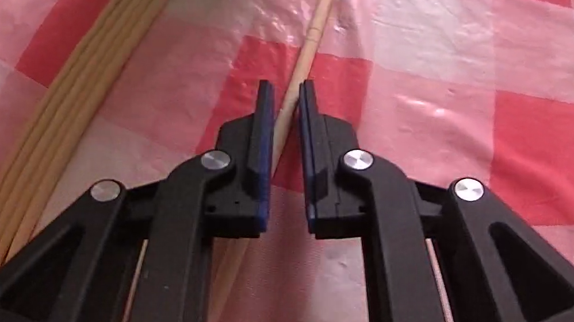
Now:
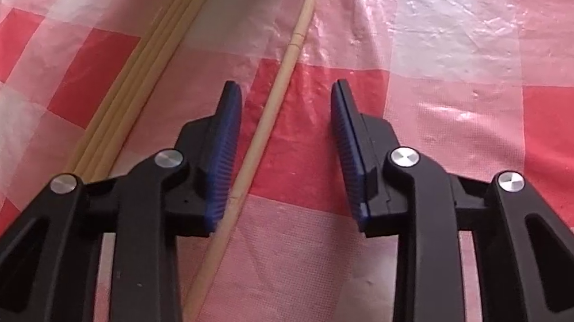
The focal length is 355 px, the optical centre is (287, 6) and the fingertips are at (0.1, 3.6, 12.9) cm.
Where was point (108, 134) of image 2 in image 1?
[81, 100]
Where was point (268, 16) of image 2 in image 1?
out of view
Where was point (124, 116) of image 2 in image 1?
[99, 83]
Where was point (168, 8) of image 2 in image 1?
out of view
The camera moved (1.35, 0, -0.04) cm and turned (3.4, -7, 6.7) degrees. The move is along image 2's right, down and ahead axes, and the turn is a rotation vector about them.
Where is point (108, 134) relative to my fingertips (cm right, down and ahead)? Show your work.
Same point in image 1: (81, 100)
Lens distortion: significant, but it mostly cancels in the depth
With the camera's turn undone = (81, 100) rotated by (-3.4, 7, -6.7) degrees = (145, 137)
Parallax in x = 145 - 108 = 37 px
Pixels from centre = 145 - 287 = -142 px
Depth = (focal length * move right - pixels from centre * move ahead) / parallax = (355 * 1.35 - (-142) * (-0.04)) / 37 = (479.25 - 5.68) / 37 = 473.57 / 37 = 12.8 cm
Right of the camera ~ -7.5 cm
Down from the camera ~ 5.4 cm
From the fingertips = (right, down, depth) - fingertips = (-7.5, 5.4, 12.8) - (0.1, 3.6, 12.9) = (-7.6, 1.8, -0.1) cm
Would closing now pinch that exact spot? no
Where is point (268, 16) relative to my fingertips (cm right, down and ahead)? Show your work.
Same point in image 1: out of view, so can't triangulate
Estimated depth ~ 16.4 cm
Right of the camera = (x - centre x) * depth / focal length = (268 - 287) * 16.4 / 355 = -0.9 cm
Down from the camera = (y - centre y) * depth / focal length = (16 - 6) * 16.4 / 355 = 0.5 cm
From the fingertips = (right, down, depth) - fingertips = (-0.9, 0.5, 16.4) - (0.1, 3.6, 12.9) = (-1.0, -3.1, 3.5) cm
Would closing now pinch that exact spot? no
